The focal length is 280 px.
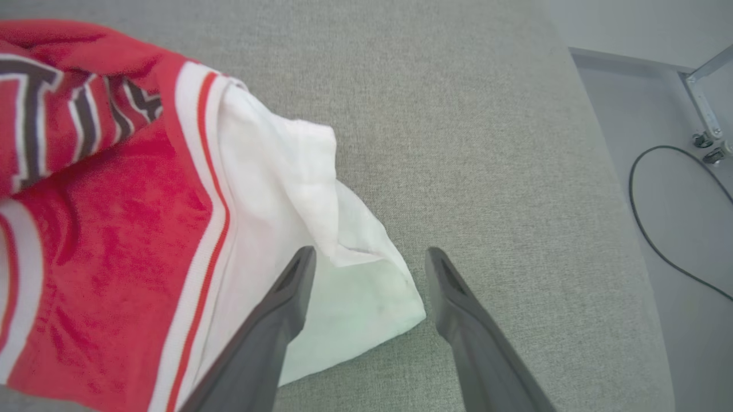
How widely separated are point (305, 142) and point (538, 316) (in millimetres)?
169

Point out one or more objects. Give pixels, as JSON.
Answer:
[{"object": "black cable", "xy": [646, 238]}]

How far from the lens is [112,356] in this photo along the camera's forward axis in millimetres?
128

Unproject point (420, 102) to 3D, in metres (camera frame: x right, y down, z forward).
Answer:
(0.039, -0.073, 0.200)

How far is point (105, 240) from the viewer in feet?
0.45

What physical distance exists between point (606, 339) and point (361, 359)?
159 mm

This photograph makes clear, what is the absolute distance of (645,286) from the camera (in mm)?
192

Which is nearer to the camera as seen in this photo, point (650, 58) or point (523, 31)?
point (523, 31)

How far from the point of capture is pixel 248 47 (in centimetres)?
19.1

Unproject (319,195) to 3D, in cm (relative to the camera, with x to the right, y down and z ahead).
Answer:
(-2.0, -0.4, 12.3)

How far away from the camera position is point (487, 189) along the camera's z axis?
0.618 ft

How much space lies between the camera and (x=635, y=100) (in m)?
0.75

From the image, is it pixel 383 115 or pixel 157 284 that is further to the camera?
pixel 383 115

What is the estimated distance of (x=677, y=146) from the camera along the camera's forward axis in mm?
710

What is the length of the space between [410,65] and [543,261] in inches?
6.51

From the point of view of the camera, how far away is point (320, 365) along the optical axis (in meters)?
0.14

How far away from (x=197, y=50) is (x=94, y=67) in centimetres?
8.2

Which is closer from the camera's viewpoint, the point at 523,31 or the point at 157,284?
the point at 157,284
